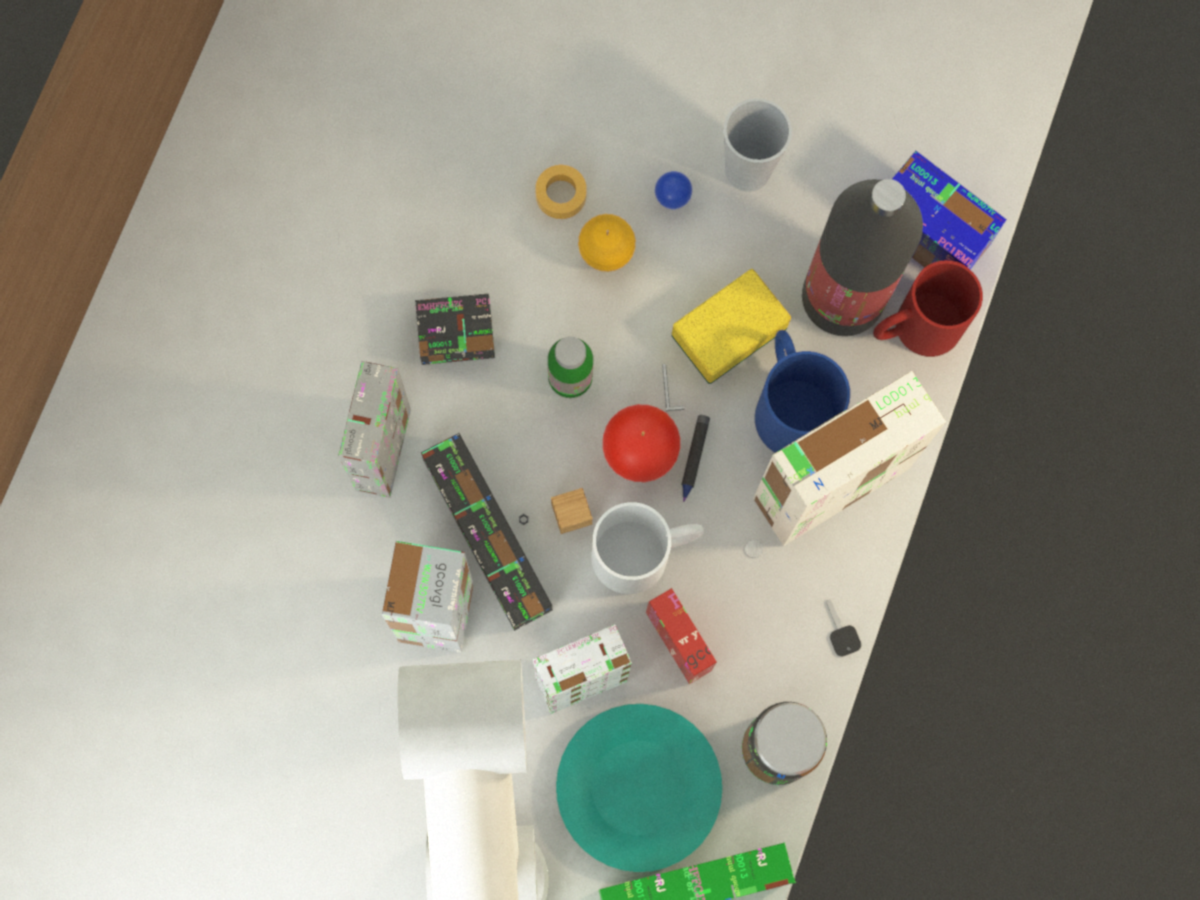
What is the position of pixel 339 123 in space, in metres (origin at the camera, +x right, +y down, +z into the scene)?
(-0.277, -0.347, 2.191)

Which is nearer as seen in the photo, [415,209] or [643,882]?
[643,882]

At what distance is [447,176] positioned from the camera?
2.180 metres

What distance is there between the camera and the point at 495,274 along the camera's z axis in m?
2.157

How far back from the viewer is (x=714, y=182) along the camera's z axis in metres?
2.183

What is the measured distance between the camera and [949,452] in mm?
3091

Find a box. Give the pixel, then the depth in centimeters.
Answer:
(487, 531), 205.7 centimeters

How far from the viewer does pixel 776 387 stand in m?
2.131

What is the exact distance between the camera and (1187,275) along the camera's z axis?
3158 mm

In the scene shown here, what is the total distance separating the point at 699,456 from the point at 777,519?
112 mm

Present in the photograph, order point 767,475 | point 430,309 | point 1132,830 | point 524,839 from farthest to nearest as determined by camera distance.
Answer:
1. point 1132,830
2. point 430,309
3. point 767,475
4. point 524,839

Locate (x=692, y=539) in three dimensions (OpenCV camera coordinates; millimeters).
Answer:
(93, 90, 2064)

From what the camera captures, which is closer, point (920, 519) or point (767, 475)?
point (767, 475)

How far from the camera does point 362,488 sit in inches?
81.94

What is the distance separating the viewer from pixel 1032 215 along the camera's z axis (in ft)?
10.419

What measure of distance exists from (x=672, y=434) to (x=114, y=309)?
0.598 m

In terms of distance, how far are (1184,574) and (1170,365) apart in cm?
32.1

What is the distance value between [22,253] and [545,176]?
551 mm
